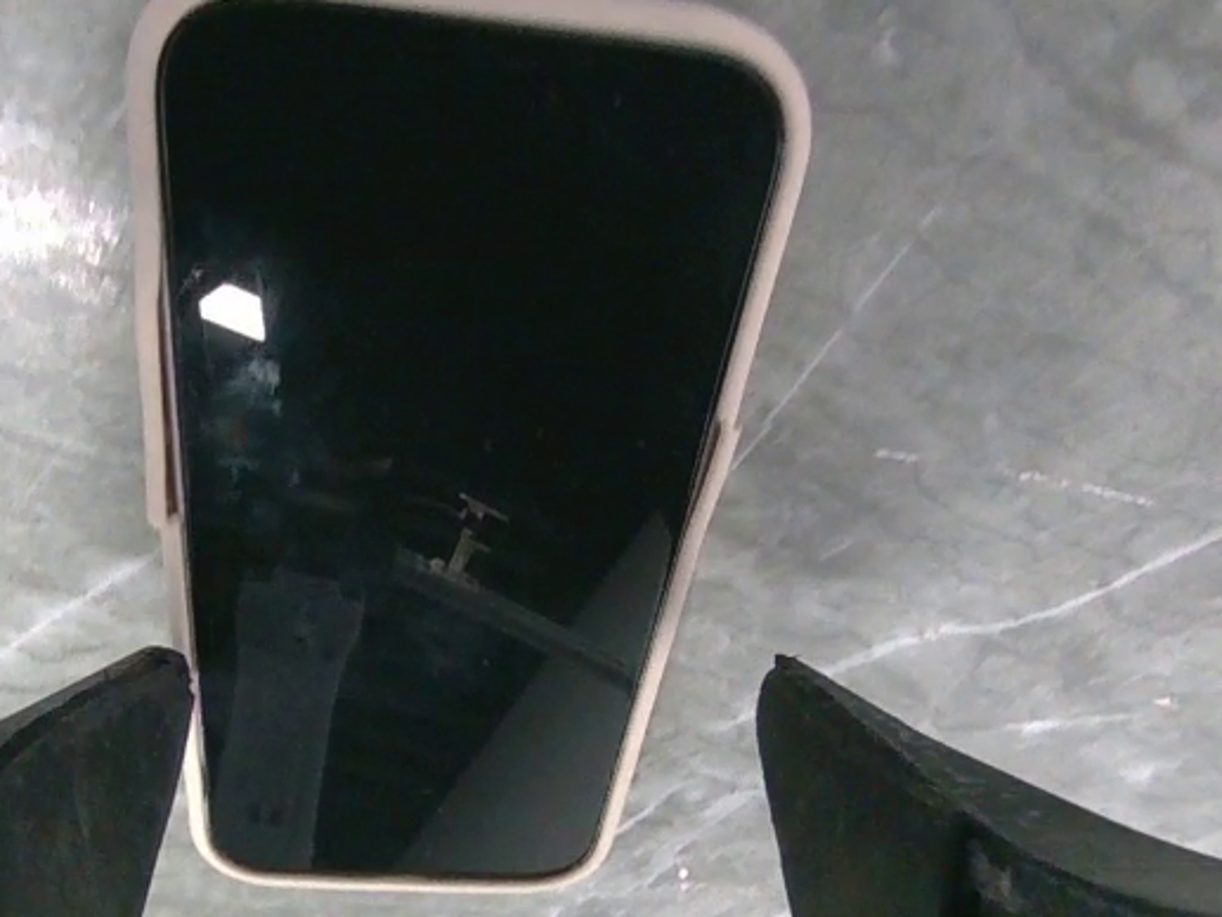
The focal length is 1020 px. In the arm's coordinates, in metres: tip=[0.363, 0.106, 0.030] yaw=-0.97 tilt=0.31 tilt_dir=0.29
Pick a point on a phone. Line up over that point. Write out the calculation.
Phone: pixel (466, 178)
Spot straight below the gripper: (465, 628)
Error right in the image ≈ 0.001 m
Error up in the image ≈ 0.067 m
Image right, in the arm's axes = (cos(yaw), sin(yaw)) = (cos(-0.97), sin(-0.97)) = (0.565, -0.825)
Image up, in the arm's axes = (-sin(yaw), cos(yaw)) = (0.825, 0.565)
Move = error right × image right + error up × image up = 0.001 × (0.565, -0.825) + 0.067 × (0.825, 0.565) = (0.056, 0.037) m
Target = tip + move = (0.363, 0.106) + (0.056, 0.037) = (0.419, 0.143) m
Distance to move = √(0.056² + 0.037²) = 0.067 m
Lined up already (within 0.02 m)? 0.067 ≥ 0.02, so no
